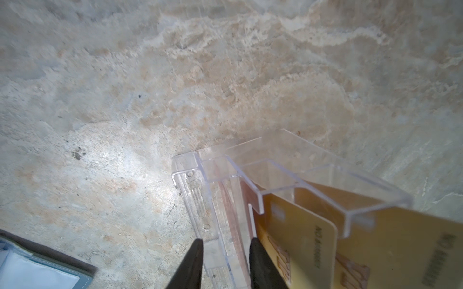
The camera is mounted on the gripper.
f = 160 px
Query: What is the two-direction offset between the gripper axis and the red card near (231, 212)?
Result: 0.4 in right, 1.6 in down.
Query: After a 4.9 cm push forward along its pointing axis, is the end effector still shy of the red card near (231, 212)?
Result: Yes.
